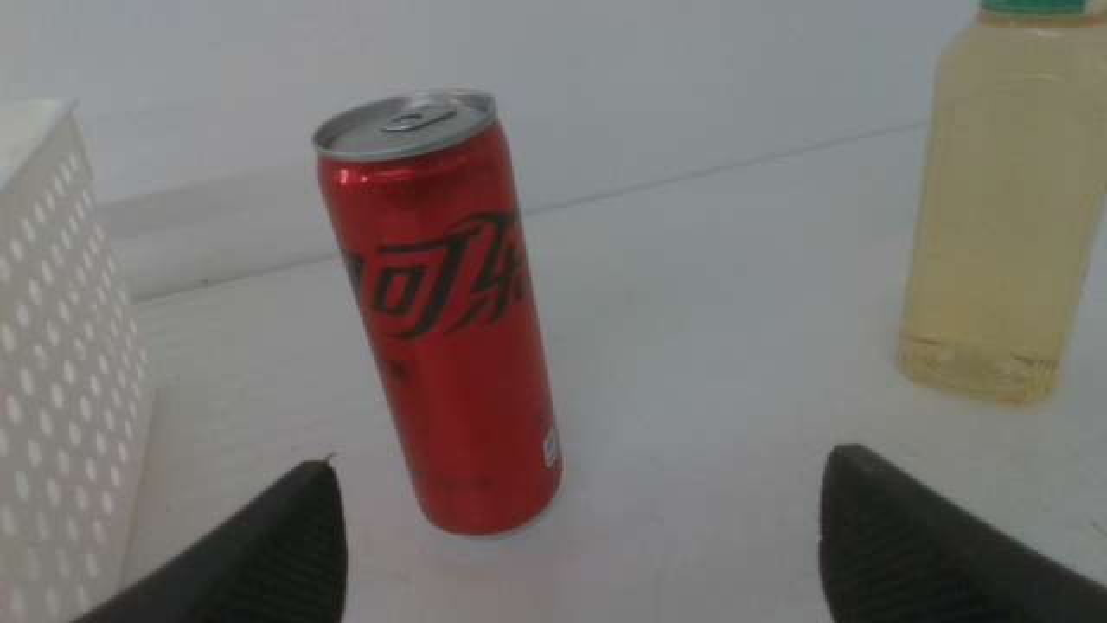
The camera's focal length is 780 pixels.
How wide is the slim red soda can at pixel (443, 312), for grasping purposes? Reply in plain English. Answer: The slim red soda can at pixel (443, 312) is approximately 5.1 cm in width.
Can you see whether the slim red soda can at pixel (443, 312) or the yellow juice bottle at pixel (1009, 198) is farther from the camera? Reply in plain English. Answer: Of the slim red soda can at pixel (443, 312) and the yellow juice bottle at pixel (1009, 198), the more distant from the viewpoint is the yellow juice bottle.
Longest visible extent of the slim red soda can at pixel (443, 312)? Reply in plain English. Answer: The object referred to as the slim red soda can at pixel (443, 312) is roughly 15.0 cm long.
